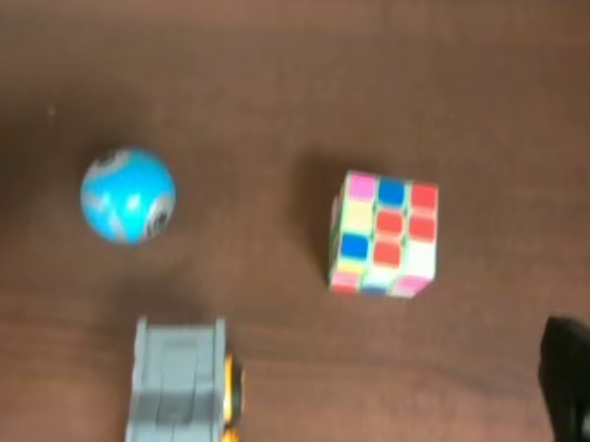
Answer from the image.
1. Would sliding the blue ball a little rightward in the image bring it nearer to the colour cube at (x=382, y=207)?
yes
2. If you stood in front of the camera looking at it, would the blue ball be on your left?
no
